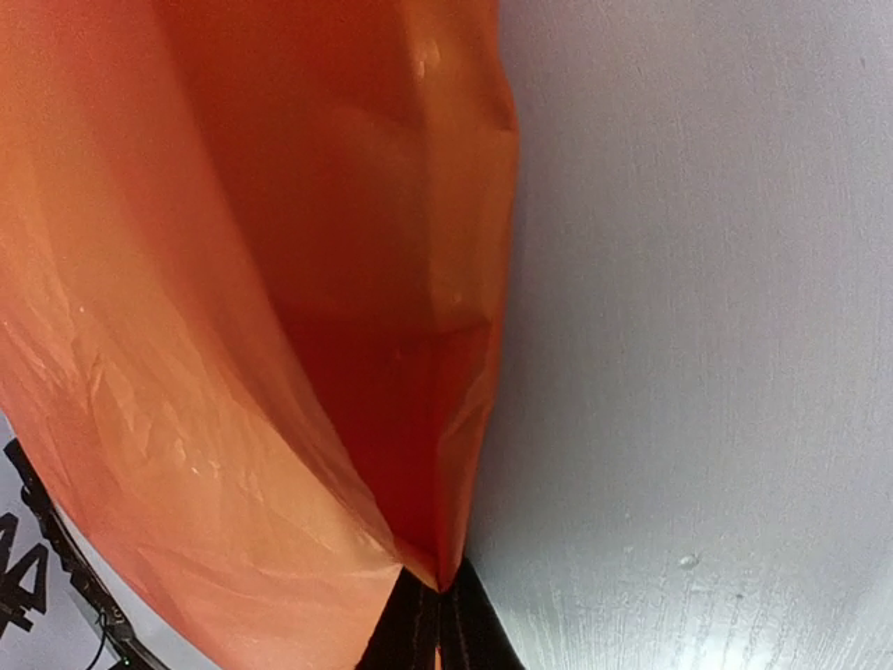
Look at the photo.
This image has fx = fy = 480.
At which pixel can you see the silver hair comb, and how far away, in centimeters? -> I don't see any silver hair comb in this image.
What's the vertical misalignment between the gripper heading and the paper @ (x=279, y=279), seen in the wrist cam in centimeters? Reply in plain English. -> For the arm to point straight at the paper @ (x=279, y=279), its up/down shift in the gripper's own frame is 5.7 centimeters up.
